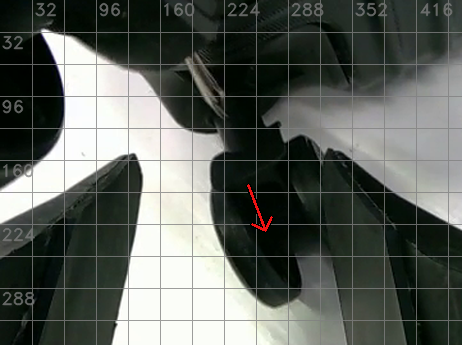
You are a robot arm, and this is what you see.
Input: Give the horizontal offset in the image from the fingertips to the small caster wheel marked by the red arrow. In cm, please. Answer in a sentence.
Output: The left-right offset of the small caster wheel marked by the red arrow with respect to the end effector is 1.1 cm to the right.
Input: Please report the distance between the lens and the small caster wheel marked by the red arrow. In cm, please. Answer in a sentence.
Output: Looking through the camera, the small caster wheel marked by the red arrow is about 18.2 cm away.
